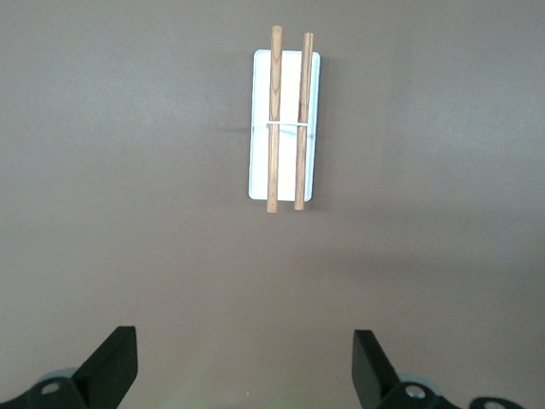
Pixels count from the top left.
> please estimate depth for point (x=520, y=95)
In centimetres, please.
60.1 cm
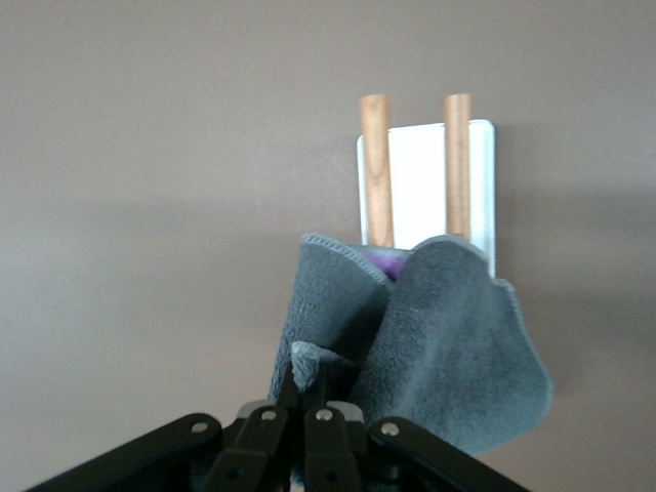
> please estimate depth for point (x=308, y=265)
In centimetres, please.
17.4 cm
